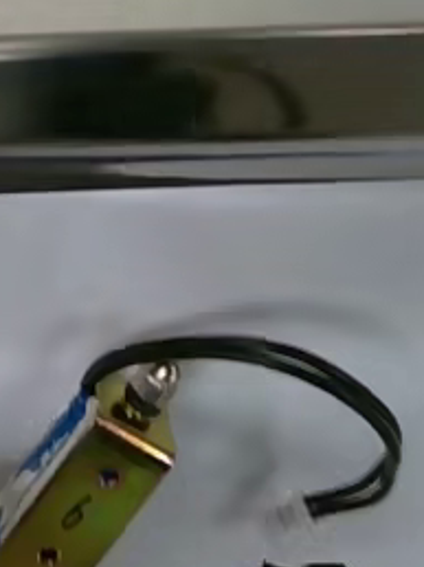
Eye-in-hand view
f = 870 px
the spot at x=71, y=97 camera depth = 8.8cm
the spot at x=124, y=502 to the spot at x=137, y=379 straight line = 1.7cm
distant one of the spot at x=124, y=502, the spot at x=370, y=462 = the spot at x=370, y=462
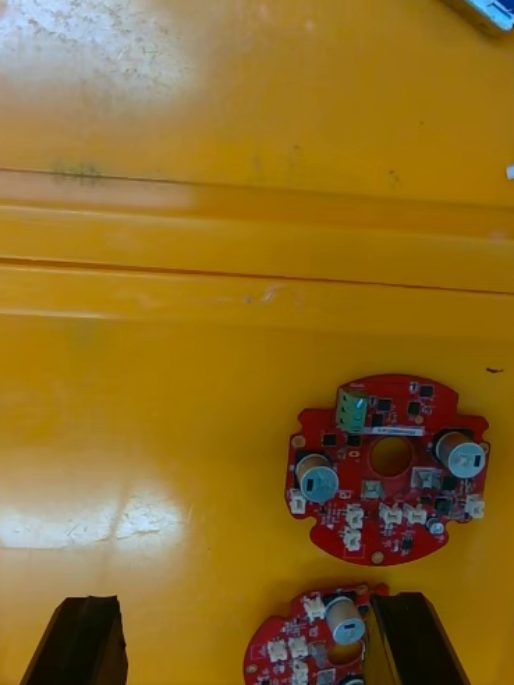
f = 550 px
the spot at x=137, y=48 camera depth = 19.3cm
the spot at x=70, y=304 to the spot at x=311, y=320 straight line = 7.0cm
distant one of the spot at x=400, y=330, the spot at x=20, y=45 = the spot at x=20, y=45
